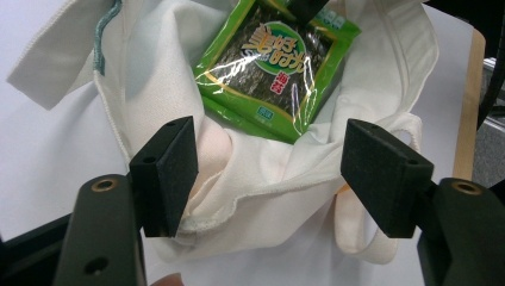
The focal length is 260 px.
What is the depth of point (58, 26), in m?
0.12
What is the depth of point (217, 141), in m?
0.17
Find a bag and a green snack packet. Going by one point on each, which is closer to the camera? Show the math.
Bag: pixel (145, 73), depth: about 14.5 cm
Green snack packet: pixel (267, 69), depth: about 22.3 cm
Compare the depths: 14.5 < 22.3
Closer: bag
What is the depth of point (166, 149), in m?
0.08
